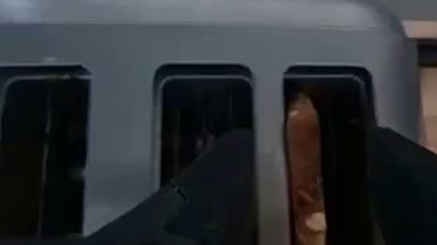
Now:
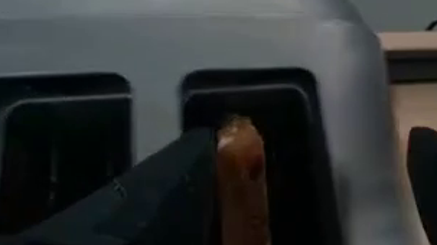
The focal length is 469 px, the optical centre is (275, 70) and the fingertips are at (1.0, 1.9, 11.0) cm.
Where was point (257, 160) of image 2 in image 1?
[313, 127]
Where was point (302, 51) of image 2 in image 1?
[361, 55]
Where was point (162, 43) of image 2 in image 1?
[271, 45]
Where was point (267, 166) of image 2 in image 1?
[321, 130]
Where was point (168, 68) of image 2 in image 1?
[276, 62]
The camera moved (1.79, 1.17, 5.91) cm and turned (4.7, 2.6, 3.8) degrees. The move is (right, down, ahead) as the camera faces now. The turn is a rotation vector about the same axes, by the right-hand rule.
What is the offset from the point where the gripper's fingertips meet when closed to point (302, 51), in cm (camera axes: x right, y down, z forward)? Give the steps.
Match in image 1: (361, 55)
Lens distortion: small
With the camera's turn undone = (361, 55) rotated by (-4.7, -2.6, -3.8) degrees = (339, 89)
Shift in y = 89 - 51 = 38 px
Pixels from centre = 89 - 70 = 19 px
Depth = (focal length * move down - pixels from centre * move ahead) / shift = (469 * 1.17 - 19 * 5.91) / 38 = (548.73 - 112.29) / 38 = 436.44 / 38 = 11.5 cm
Right of the camera = (x - centre x) * depth / focal length = (302 - 275) * 11.5 / 469 = 0.7 cm
Down from the camera = (y - centre y) * depth / focal length = (51 - 70) * 11.5 / 469 = -0.5 cm
From the fingertips = (right, down, depth) - fingertips = (0.7, -0.5, 11.5) - (1.0, 1.9, 11.0) = (-0.3, -2.4, 0.5) cm
Between the fingers? no
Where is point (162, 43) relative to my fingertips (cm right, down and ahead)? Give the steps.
Match in image 1: (271, 45)
Lens distortion: small
With the camera's turn undone = (271, 45) rotated by (-4.7, -2.6, -3.8) degrees = (249, 84)
Shift in x = 249 - 162 = 87 px
Pixels from centre = 249 - 275 = -26 px
Depth = (focal length * move right - pixels from centre * move ahead) / shift = (469 * 1.79 - (-26) * 5.91) / 87 = (839.51 - (-153.66)) / 87 = 993.17 / 87 = 11.4 cm
Right of the camera = (x - centre x) * depth / focal length = (162 - 275) * 11.4 / 469 = -2.7 cm
Down from the camera = (y - centre y) * depth / focal length = (43 - 70) * 11.4 / 469 = -0.7 cm
From the fingertips = (right, down, depth) - fingertips = (-2.7, -0.7, 11.4) - (1.0, 1.9, 11.0) = (-3.7, -2.6, 0.4) cm
Between the fingers? no
